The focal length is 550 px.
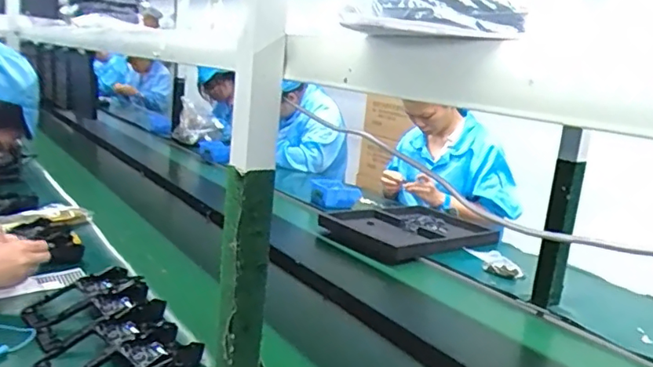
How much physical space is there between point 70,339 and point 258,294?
0.338 m

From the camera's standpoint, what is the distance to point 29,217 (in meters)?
1.327

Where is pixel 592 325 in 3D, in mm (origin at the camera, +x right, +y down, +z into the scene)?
(509, 273, 1055)

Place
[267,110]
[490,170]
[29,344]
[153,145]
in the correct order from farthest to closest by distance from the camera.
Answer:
[153,145] > [490,170] > [29,344] > [267,110]

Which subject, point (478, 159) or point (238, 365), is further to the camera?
point (478, 159)

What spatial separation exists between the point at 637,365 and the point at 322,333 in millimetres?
555

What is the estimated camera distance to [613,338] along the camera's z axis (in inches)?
40.90

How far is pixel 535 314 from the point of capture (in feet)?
3.568

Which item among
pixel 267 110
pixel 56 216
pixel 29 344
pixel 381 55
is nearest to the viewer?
pixel 381 55

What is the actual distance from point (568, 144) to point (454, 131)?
820 mm

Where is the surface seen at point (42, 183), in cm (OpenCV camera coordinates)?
(-88.9, -0.1, 172.5)

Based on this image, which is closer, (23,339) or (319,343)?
(23,339)

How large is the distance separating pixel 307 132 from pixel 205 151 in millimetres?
447

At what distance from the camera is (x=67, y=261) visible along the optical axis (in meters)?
1.088

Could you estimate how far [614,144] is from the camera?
1.361m

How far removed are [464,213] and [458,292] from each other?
58.0 centimetres

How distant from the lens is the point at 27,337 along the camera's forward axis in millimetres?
815

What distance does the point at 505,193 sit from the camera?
176.7 centimetres

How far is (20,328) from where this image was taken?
847mm

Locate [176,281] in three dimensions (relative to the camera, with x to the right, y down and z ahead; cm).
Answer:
(-30.5, 19.9, 111.8)

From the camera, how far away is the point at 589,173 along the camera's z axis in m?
1.413

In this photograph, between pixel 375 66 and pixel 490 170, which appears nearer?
pixel 375 66

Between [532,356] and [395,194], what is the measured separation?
85.0 cm
